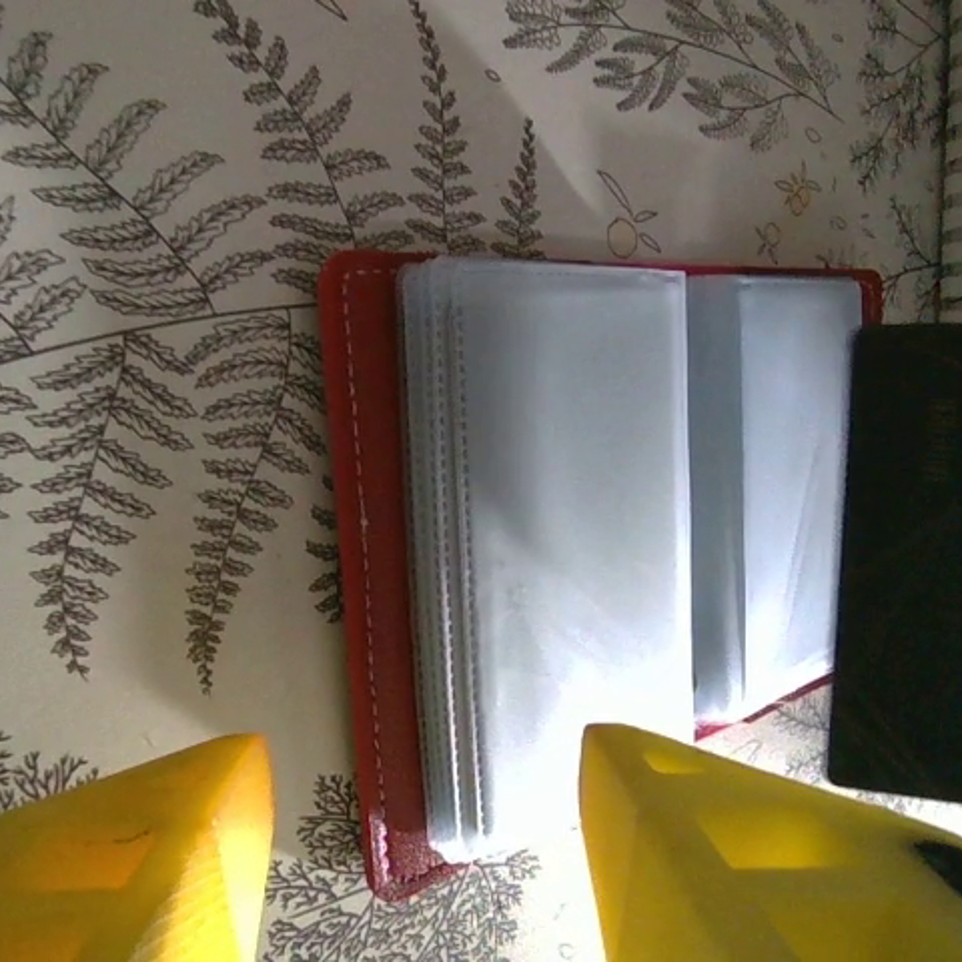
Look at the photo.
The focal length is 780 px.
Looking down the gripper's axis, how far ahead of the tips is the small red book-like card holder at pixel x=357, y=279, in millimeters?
47 mm.
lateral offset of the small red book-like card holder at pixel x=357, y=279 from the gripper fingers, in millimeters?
Left 10 mm.
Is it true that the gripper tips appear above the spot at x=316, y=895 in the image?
Yep.
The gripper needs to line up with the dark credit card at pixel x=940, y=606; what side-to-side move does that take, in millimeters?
Right 91 mm.
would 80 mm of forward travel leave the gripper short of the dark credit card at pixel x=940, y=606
Nope.
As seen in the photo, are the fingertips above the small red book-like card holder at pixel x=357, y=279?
Nope.
